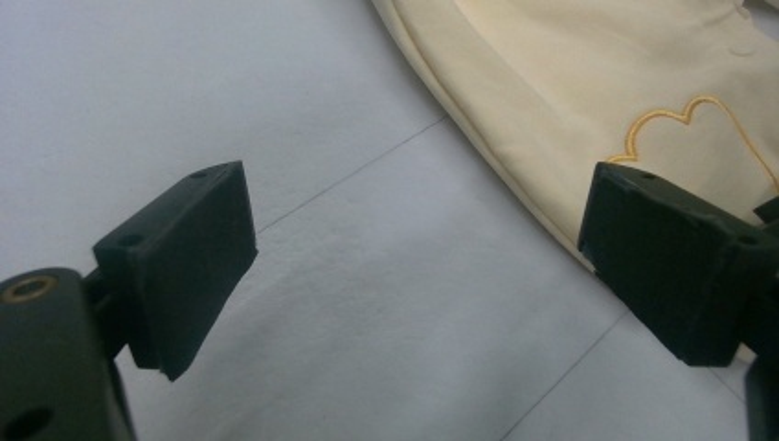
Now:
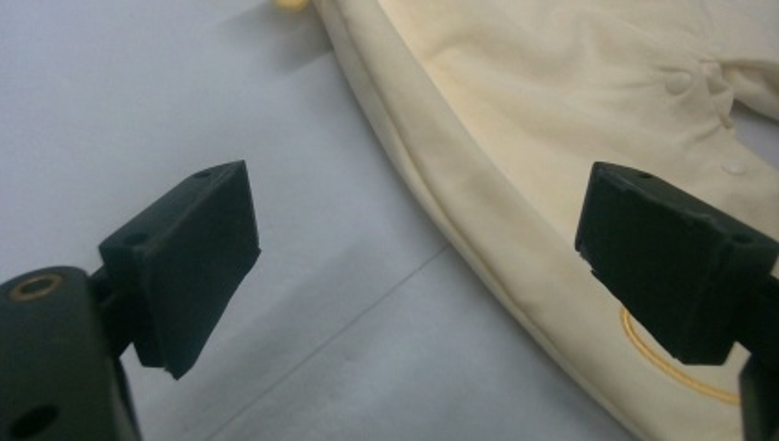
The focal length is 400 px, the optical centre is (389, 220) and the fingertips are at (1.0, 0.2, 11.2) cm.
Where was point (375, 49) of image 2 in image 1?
out of view
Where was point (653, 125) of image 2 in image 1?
[664, 12]
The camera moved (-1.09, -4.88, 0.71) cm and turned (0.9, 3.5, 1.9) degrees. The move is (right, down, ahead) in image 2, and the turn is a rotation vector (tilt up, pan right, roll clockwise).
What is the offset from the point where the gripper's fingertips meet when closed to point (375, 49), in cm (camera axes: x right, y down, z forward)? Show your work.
Same point in image 1: out of view, so can't triangulate
Estimated depth ≈ 15.9 cm
Right of the camera = (x - centre x) · depth / focal length = (375 - 389) · 15.9 / 400 = -0.6 cm
Down from the camera = (y - centre y) · depth / focal length = (49 - 220) · 15.9 / 400 = -6.8 cm
Offset = (right, down, depth) - fingertips = (-0.6, -6.8, 15.9) - (1.0, 0.2, 11.2) = (-1.6, -7.0, 4.7) cm
Between the fingers? no
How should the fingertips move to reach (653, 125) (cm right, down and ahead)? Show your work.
Same point in image 1: (664, 12)
Lens distortion: small
Corrected for the turn = (664, 12) rotated by (-0.9, -3.5, -1.9) degrees = (621, 19)
Disparity in y = 19 - 125 = -106 px
Pixels from centre = 19 - 220 = -201 px
Depth = (focal length · move down - pixels from centre · move ahead) / disparity = (400 · (-4.88) - (-201) · 0.71) / (-106) = (-1952 - (-142.71)) / (-106) = -1809.29 / (-106) = 17.1 cm
Right of the camera = (x - centre x) · depth / focal length = (653 - 389) · 17.1 / 400 = 11.3 cm
Down from the camera = (y - centre y) · depth / focal length = (125 - 220) · 17.1 / 400 = -4.1 cm
Offset = (right, down, depth) - fingertips = (11.3, -4.1, 17.1) - (1.0, 0.2, 11.2) = (10.3, -4.3, 5.9) cm
Between the fingers? no
